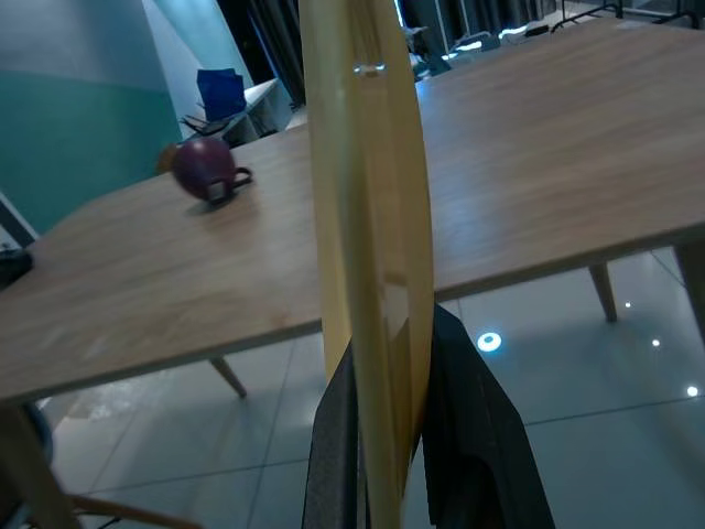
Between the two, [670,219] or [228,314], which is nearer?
[670,219]

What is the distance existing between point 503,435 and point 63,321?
0.49 meters

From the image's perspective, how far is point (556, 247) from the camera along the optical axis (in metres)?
0.26

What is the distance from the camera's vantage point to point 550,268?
0.26 m

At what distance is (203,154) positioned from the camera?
0.59m

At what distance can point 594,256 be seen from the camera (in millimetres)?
252

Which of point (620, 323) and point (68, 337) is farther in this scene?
point (620, 323)

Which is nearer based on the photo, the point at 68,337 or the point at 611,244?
the point at 611,244

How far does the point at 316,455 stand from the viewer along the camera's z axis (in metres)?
0.07

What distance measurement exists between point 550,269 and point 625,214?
57 millimetres

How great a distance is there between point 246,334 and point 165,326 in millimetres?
91

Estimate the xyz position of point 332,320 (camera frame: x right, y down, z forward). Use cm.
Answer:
(-0.6, 1.7, 12.6)

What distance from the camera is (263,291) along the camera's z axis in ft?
1.17

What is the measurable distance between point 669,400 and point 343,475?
107.9 centimetres

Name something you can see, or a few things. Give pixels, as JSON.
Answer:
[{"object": "plate", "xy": [364, 233]}]

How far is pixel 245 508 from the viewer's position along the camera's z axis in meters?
1.04

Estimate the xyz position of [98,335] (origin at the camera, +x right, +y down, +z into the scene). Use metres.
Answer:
(-0.224, 0.067, 0.392)

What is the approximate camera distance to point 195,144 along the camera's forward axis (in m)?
0.60
